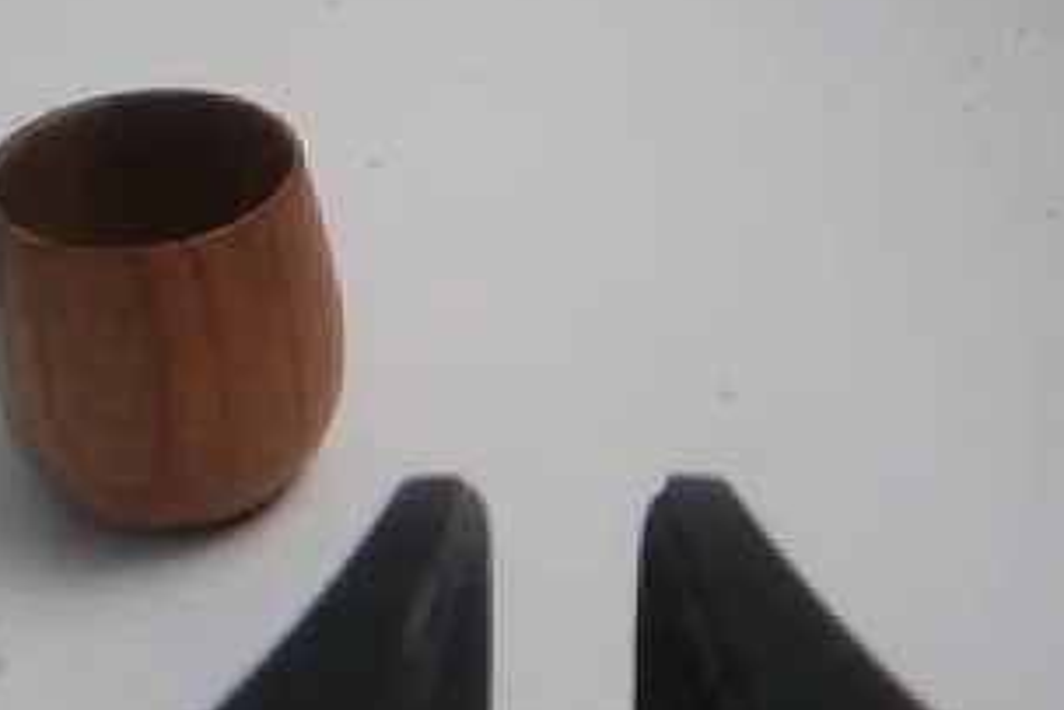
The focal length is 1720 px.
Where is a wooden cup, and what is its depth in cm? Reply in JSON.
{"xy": [159, 260], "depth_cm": 33.9}
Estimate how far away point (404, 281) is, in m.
0.463
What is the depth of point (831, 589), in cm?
36.9
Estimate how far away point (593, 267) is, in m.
0.470
